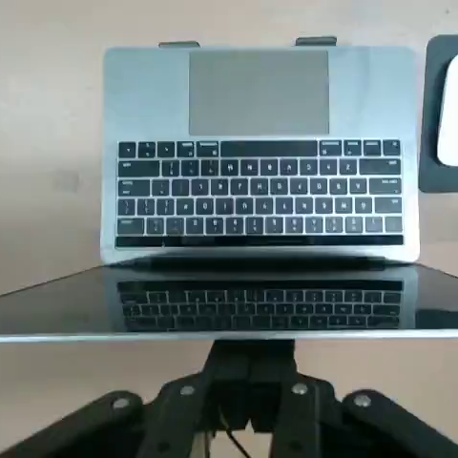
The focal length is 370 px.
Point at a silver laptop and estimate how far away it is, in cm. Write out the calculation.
Position in the image: (263, 153)
Edges: (104, 155), (416, 153)
Size in pixels = √((416 - 104)² + (155 - 153)²) = 312 px
Physical size ≈ 30.2 cm
Distance = focal length · physical size / size in pixels = 370 · 30.2 / 312 = 35.8 cm
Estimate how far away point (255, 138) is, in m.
0.356
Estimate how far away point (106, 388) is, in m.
0.516
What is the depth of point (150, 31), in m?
0.377
